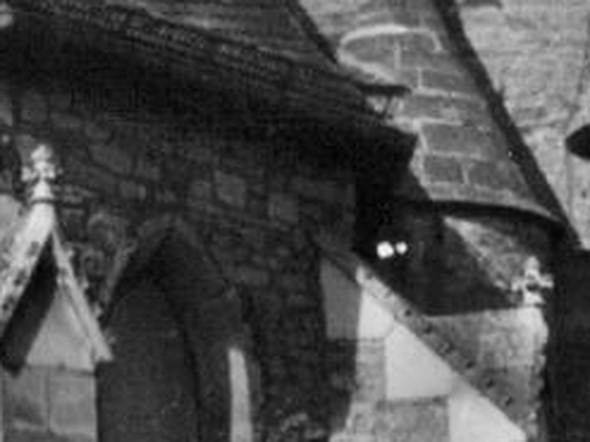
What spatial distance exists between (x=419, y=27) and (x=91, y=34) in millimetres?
4115

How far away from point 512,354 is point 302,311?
3.80ft

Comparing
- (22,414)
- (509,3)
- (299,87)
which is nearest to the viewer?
(22,414)

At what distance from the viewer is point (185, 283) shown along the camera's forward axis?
706 inches

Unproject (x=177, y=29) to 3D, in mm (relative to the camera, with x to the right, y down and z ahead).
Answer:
(-558, -911, 17925)

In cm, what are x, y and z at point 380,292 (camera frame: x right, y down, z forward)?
(42, 35, 1846)

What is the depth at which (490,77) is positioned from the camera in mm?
22199

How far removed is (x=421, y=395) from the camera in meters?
18.3

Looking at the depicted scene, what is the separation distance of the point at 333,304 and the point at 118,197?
1462 mm

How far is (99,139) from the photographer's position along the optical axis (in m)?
17.5

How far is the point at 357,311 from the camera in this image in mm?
18446

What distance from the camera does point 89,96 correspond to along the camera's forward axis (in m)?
17.6

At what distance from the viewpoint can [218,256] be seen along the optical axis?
59.0ft

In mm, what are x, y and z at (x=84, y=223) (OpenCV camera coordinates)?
(-965, 11, 17263)

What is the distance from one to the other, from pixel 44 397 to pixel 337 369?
2936 mm

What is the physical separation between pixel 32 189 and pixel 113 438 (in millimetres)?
1554

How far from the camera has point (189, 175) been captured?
1800cm

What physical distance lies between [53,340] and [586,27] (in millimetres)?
7240

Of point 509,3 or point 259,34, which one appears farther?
point 509,3

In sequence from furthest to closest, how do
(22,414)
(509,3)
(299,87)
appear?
(509,3)
(299,87)
(22,414)

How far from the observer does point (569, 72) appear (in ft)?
73.0

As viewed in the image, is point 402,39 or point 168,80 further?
point 402,39
